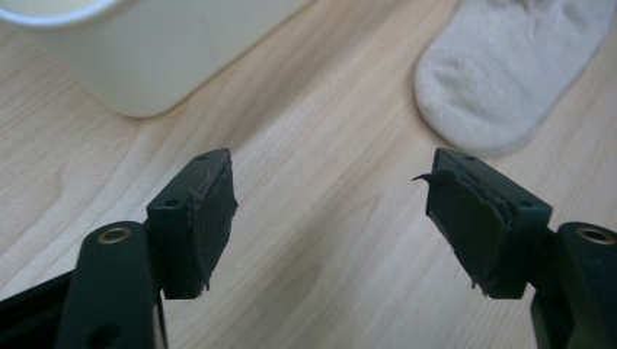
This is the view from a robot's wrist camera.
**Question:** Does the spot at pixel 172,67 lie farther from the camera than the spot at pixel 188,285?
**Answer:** Yes.

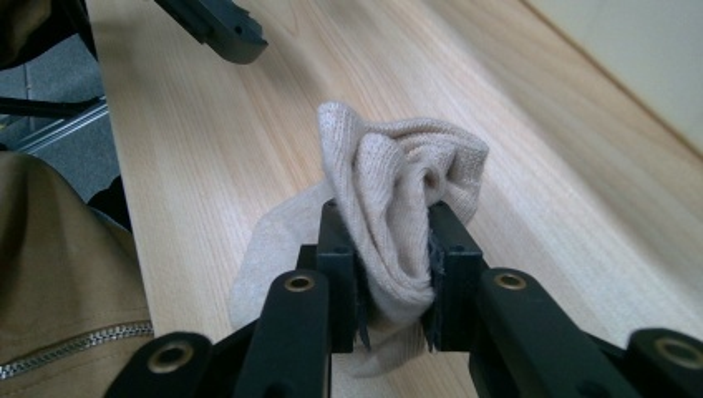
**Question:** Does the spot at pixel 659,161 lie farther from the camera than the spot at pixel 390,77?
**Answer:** No.

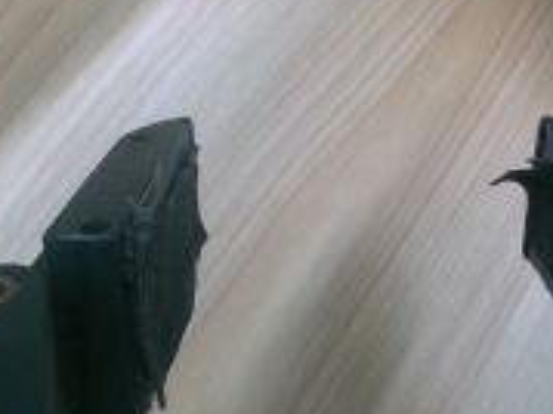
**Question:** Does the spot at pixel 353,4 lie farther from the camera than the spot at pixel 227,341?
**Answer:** Yes.

